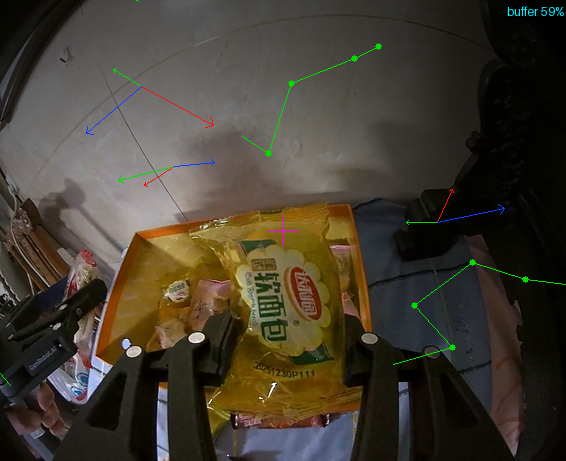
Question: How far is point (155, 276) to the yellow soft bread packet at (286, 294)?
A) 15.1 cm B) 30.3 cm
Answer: B)

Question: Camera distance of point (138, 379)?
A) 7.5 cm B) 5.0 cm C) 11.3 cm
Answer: B)

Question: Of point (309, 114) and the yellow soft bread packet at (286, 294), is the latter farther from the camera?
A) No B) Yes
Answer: A)

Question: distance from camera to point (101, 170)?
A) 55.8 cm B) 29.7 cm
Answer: B)

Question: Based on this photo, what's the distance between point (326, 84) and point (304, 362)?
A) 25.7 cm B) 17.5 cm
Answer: A)

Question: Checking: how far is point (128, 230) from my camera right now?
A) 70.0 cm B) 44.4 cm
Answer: B)

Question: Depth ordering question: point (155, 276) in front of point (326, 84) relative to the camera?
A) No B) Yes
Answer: A)

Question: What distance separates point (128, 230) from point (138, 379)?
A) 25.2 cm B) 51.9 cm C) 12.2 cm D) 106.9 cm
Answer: B)

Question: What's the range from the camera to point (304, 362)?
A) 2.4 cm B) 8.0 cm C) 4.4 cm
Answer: B)

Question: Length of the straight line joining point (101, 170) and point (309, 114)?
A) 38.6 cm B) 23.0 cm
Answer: A)

